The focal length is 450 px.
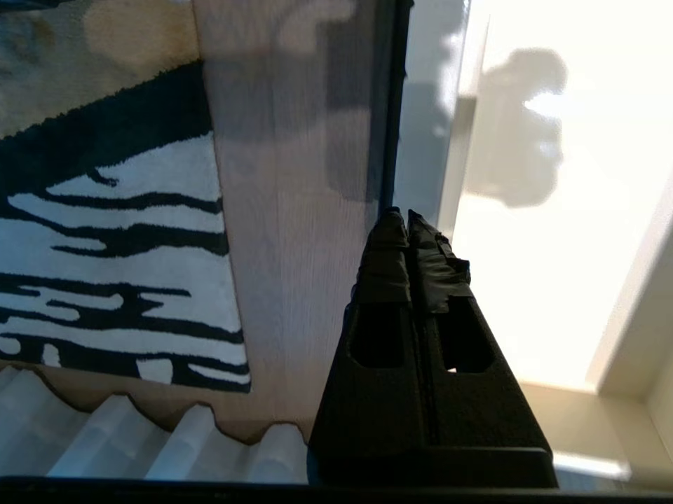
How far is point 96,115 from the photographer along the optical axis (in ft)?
2.029

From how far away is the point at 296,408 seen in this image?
0.863 meters

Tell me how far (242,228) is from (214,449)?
48.2cm

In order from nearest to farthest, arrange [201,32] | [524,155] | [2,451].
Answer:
[524,155] → [201,32] → [2,451]

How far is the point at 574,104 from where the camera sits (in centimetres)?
24.2

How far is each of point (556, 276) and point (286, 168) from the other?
406mm

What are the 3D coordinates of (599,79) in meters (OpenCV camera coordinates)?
(0.142, -0.093, 0.233)

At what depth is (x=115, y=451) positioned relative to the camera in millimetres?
861

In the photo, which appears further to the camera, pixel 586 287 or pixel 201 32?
pixel 201 32

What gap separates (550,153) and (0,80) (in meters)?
0.697

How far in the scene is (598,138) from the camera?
0.815ft

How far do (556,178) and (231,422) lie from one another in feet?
2.720

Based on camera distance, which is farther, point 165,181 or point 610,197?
point 165,181

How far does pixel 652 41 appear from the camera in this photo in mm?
220

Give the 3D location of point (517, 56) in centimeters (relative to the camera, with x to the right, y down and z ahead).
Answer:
(9.7, -10.5, 23.5)

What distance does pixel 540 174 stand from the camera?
0.872 feet

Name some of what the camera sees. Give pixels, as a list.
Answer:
- thin black bar handle [392,105]

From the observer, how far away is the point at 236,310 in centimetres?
75.4
